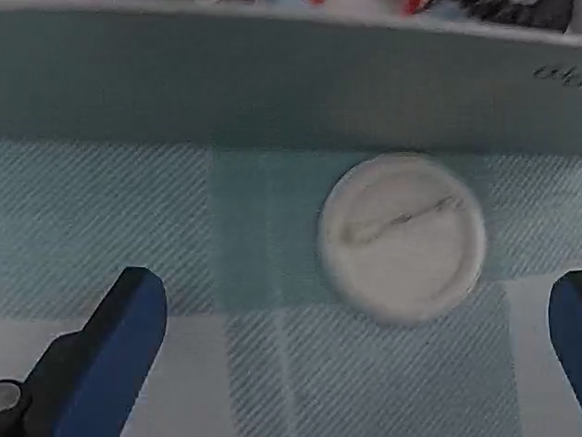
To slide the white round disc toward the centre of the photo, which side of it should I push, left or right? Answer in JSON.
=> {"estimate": "right"}
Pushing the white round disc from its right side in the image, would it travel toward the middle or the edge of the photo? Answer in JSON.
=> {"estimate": "the middle"}
